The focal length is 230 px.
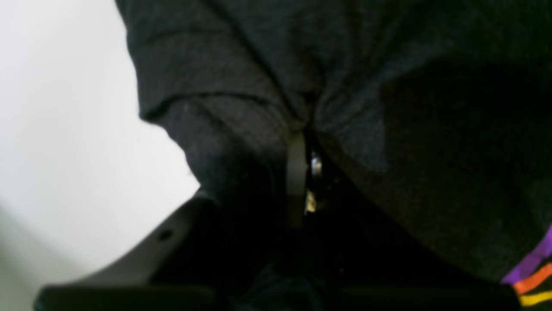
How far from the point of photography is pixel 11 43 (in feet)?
0.48
